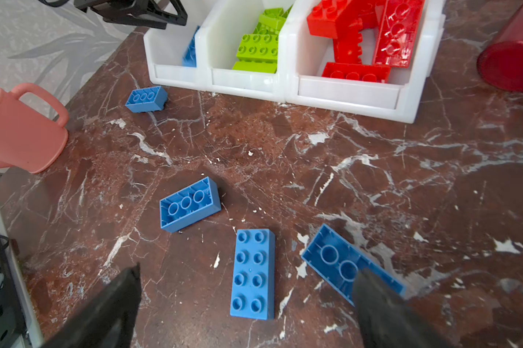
For the upturned blue brick seen at x=342, y=259 to line up with the gripper, a person would need to move it in this view to the left.
The studs-up blue brick seen at x=253, y=272 sits, compared with the upturned blue brick seen at x=342, y=259, to the left in the photo.
